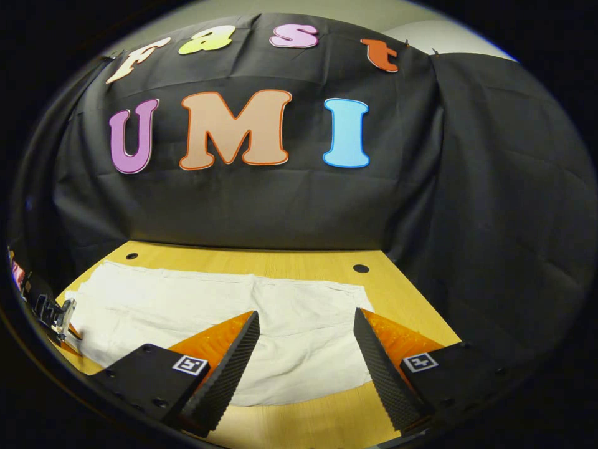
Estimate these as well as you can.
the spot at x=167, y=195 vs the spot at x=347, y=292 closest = spot at x=347, y=292
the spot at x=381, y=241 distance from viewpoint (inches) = 27.6
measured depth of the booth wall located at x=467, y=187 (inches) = 20.2
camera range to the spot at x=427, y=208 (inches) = 25.9
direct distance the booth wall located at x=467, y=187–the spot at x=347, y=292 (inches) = 23.5
